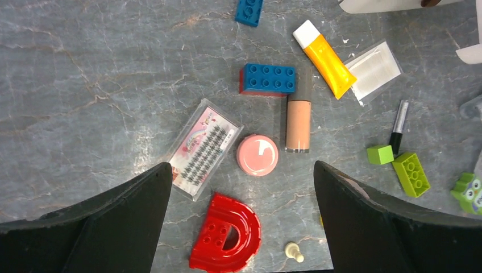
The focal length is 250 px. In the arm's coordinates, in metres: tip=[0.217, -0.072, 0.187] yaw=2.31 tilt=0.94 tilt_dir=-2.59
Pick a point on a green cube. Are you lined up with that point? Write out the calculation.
Green cube: at (380, 153)
Where the gripper would land if lowered straight down: (209, 156)
Error right in the image: about 0.251 m
Error up in the image: about 0.000 m
Image right, in the arm's axes = (cos(yaw), sin(yaw)) = (cos(2.31), sin(2.31)) = (-0.674, 0.739)
Image up, in the arm's axes = (-sin(yaw), cos(yaw)) = (-0.739, -0.674)
Move = error right * image right + error up * image up = 0.251 * (-0.674, 0.739) + 0.000 * (-0.739, -0.674) = (-0.169, 0.185) m
New position = tip + move = (0.217, -0.072) + (-0.169, 0.185) = (0.048, 0.113) m
Length of the move = sqrt((-0.169)^2 + 0.185^2) = 0.251 m
Lined up (within 0.02 m)? 0.251 >= 0.02, so no
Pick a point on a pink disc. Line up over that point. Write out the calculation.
Pink disc: at (256, 149)
Where the gripper would land if lowered straight down: (209, 156)
Error right in the image: about 0.060 m
Error up in the image: about 0.008 m
Image right, in the arm's axes = (cos(yaw), sin(yaw)) = (cos(2.31), sin(2.31)) = (-0.674, 0.739)
Image up, in the arm's axes = (-sin(yaw), cos(yaw)) = (-0.739, -0.674)
Move = error right * image right + error up * image up = 0.060 * (-0.674, 0.739) + 0.008 * (-0.739, -0.674) = (-0.046, 0.039) m
New position = tip + move = (0.217, -0.072) + (-0.046, 0.039) = (0.171, -0.033) m
Length of the move = sqrt((-0.046)^2 + 0.039^2) = 0.060 m
Already lined up (within 0.02 m)? 0.060 >= 0.02, so no
